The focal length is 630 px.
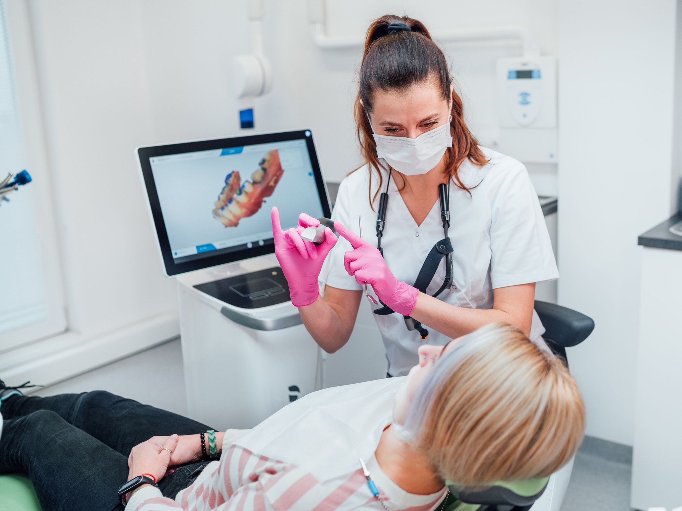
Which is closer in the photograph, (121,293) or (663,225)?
(663,225)

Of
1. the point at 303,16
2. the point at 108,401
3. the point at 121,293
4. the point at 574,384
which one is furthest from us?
the point at 121,293

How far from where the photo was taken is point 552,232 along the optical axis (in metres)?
2.02

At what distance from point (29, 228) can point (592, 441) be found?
7.45 feet

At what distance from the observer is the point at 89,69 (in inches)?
101

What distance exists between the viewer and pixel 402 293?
1.28m

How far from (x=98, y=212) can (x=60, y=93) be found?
503 mm

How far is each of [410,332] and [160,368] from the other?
1624 millimetres

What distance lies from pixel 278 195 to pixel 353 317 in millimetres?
475

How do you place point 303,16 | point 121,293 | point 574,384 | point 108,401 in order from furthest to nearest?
point 121,293, point 303,16, point 108,401, point 574,384

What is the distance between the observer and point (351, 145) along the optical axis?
2.43 m

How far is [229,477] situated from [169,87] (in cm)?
214

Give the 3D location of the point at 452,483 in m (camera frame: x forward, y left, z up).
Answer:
(0.84, -0.15, -0.30)

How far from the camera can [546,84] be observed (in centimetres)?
191

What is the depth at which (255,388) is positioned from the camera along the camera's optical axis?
5.38ft

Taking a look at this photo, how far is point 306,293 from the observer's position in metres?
1.38

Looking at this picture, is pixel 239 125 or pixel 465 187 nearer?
pixel 465 187

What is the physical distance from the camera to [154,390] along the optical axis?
256 cm

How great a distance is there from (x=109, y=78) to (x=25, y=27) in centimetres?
36

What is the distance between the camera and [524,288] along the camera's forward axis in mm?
1335

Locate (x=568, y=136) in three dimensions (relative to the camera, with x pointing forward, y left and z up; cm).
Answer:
(190, -68, 36)

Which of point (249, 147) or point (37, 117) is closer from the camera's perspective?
point (249, 147)

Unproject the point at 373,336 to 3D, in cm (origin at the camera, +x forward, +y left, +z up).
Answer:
(211, -11, -27)
